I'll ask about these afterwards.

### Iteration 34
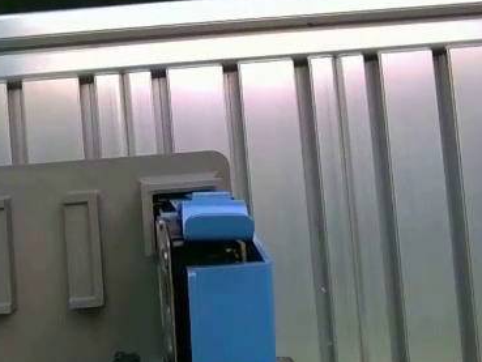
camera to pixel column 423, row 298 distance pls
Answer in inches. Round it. ~12 inches
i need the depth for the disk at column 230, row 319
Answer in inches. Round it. ~5 inches

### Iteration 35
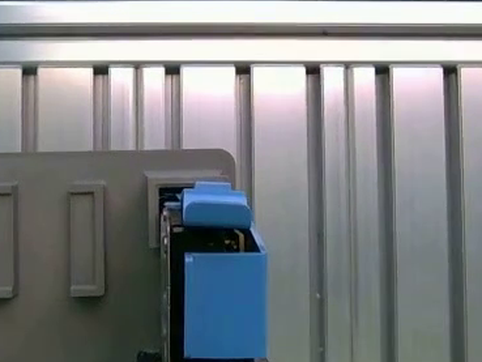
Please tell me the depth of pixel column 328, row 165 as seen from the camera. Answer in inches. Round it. ~12 inches
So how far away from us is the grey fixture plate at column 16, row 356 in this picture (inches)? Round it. ~10 inches
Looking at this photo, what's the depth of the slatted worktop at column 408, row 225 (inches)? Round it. ~12 inches
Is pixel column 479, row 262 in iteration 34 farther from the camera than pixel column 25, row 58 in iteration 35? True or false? True
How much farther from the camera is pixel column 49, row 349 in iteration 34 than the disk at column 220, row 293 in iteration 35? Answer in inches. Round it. 5 inches
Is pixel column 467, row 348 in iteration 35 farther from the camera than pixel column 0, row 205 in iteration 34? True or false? True
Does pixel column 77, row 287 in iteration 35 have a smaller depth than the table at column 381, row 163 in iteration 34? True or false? True
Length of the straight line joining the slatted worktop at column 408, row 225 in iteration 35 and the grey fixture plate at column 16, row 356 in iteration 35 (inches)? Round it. ~9 inches
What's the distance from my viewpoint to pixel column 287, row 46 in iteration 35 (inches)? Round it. ~11 inches
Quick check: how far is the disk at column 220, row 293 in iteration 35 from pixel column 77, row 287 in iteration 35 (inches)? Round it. ~6 inches
